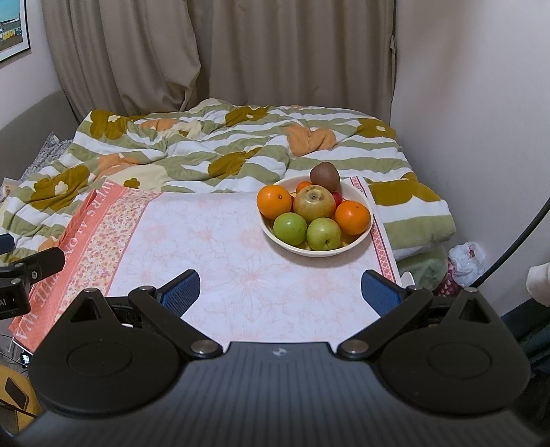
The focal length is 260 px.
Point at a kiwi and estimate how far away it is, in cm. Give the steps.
Position in the image: (325, 176)
Endpoints: (312, 169), (340, 181)
Span in pixels = √((340 − 312)² + (181 − 169)²) = 30 px
Real span ≈ 5.7 cm
Distance from the camera = focal length × real span ÷ span in pixels = 260 × 5.7 ÷ 30 = 49.4 cm
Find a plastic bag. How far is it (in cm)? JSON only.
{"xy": [466, 258], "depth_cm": 66.6}
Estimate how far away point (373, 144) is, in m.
1.003
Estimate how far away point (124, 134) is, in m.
1.017
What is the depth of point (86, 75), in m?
1.141
